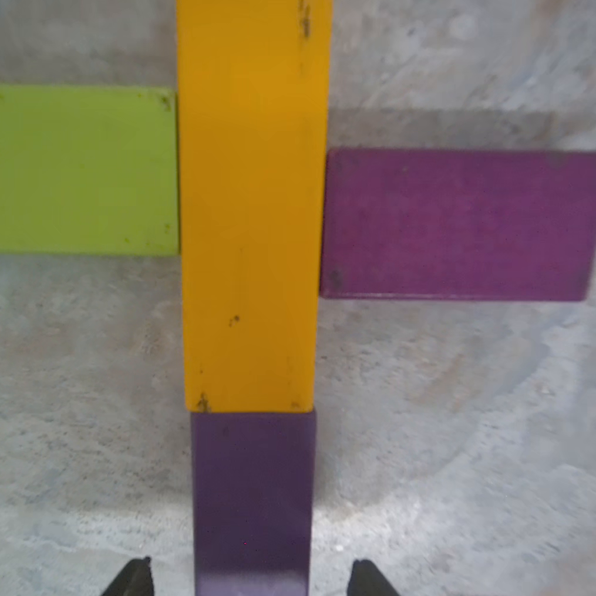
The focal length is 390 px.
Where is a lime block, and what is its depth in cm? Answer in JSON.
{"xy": [27, 169], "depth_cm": 7.8}
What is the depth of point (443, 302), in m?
0.097
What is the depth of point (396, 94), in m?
0.087
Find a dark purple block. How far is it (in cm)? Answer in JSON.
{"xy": [253, 499], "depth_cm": 9.3}
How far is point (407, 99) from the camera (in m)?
0.088
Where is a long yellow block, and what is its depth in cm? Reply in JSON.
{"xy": [249, 195], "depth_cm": 7.8}
